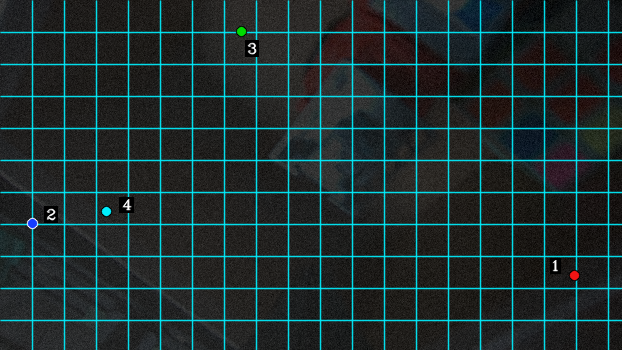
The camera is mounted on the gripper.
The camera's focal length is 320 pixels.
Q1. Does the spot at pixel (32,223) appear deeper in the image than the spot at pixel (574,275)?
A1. yep

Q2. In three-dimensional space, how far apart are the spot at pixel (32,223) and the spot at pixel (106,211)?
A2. roughly 175mm

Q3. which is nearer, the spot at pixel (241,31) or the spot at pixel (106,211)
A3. the spot at pixel (106,211)

